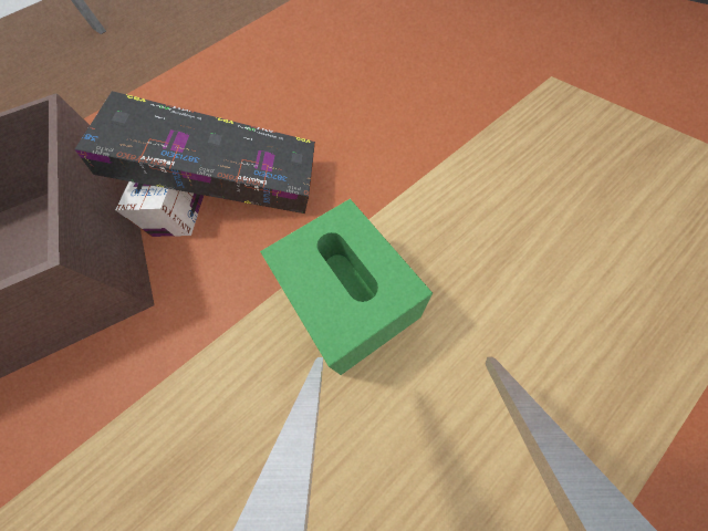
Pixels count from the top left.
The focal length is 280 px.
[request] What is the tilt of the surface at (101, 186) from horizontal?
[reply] 90 degrees
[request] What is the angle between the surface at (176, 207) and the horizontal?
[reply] 90 degrees
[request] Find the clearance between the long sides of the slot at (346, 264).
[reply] 17 millimetres
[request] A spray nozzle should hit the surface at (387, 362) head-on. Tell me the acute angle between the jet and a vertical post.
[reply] 0 degrees
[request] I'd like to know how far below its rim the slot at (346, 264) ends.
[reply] 29 millimetres
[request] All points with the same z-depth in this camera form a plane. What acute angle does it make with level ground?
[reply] 26 degrees
